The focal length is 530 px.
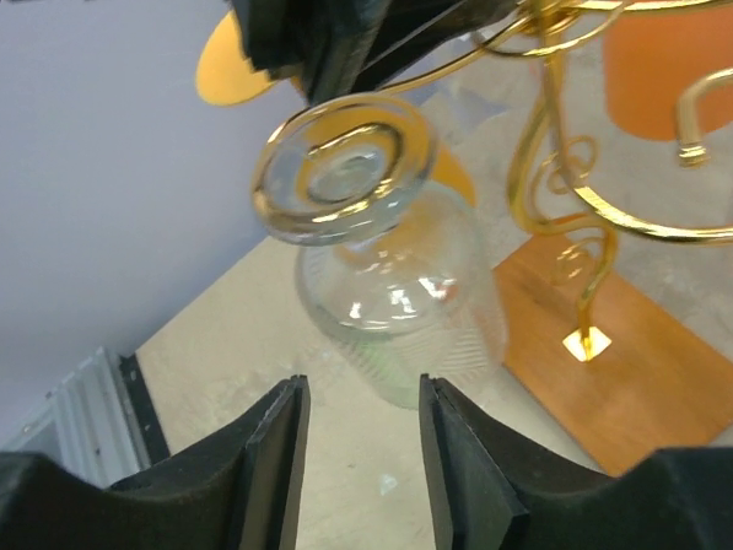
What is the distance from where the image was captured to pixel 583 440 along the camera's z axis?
39.5cm

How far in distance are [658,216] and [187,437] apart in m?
0.517

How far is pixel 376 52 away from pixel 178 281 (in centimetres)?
57.9

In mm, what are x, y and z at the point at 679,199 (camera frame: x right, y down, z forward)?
(278, -67, 467)

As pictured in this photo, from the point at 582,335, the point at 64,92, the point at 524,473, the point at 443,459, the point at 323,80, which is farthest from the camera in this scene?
the point at 64,92

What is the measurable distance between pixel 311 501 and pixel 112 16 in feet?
1.532

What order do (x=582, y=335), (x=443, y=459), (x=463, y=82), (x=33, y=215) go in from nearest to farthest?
1. (x=443, y=459)
2. (x=582, y=335)
3. (x=33, y=215)
4. (x=463, y=82)

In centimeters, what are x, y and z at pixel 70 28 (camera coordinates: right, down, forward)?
(-25.5, -21.2, 45.7)

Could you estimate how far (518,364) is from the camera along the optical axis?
0.441m

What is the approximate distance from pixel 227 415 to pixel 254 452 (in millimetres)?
511

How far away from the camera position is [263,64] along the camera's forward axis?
156 millimetres

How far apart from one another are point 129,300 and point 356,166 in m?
0.585

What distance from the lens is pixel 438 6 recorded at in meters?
0.162

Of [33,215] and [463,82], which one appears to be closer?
[33,215]

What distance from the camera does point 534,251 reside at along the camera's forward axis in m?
0.483

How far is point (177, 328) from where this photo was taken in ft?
2.170

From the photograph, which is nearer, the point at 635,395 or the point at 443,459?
the point at 443,459

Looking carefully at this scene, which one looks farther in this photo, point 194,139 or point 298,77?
point 194,139

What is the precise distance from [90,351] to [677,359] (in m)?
0.650

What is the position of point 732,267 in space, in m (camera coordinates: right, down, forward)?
(0.295, -0.006, 0.423)

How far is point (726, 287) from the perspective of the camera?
0.418 meters

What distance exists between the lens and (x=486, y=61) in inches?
25.64

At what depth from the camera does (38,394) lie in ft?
2.218
